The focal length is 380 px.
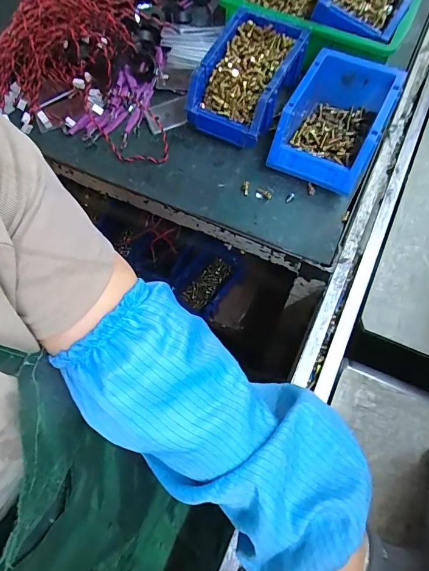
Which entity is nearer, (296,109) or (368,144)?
(368,144)

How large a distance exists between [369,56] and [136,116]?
314mm

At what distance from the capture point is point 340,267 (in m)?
0.454

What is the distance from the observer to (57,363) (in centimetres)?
24.7

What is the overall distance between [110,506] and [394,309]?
0.383 m

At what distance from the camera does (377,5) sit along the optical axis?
0.529m

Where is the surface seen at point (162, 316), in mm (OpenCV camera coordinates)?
(-35, 21, 256)

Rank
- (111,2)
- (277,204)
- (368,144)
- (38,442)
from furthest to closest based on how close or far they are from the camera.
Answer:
(111,2) → (277,204) → (368,144) → (38,442)

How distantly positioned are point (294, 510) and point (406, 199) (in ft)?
1.324

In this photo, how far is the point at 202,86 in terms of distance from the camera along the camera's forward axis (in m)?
0.474

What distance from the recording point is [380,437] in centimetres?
38.2

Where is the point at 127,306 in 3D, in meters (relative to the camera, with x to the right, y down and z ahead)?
(-0.057, 0.014, 0.248)

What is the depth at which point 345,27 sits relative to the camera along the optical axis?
1.606ft

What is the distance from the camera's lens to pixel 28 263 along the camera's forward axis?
0.693ft

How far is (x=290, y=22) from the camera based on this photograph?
0.503 meters

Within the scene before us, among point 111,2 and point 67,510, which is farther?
point 111,2

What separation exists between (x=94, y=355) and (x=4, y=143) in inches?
5.15

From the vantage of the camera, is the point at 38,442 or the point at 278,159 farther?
the point at 278,159

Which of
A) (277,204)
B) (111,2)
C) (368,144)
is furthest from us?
(111,2)

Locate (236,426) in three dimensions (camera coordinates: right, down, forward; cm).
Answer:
(1.5, 9.6, 26.2)

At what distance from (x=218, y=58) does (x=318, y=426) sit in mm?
443

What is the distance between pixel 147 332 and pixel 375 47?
1.564 ft

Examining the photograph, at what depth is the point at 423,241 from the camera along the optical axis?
1.538ft
